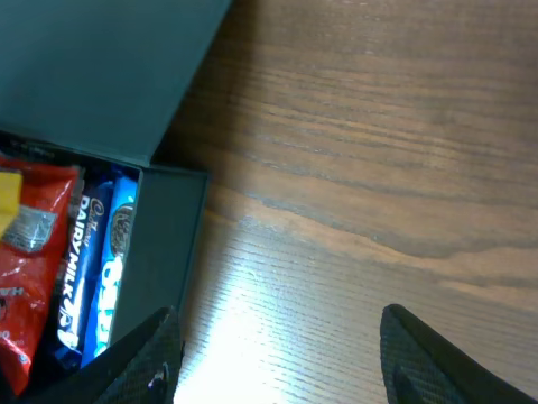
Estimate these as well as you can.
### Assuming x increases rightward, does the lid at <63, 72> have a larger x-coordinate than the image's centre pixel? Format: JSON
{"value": "no"}

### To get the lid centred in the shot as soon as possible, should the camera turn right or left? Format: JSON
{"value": "left"}

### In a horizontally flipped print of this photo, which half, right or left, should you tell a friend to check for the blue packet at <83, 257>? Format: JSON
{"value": "right"}

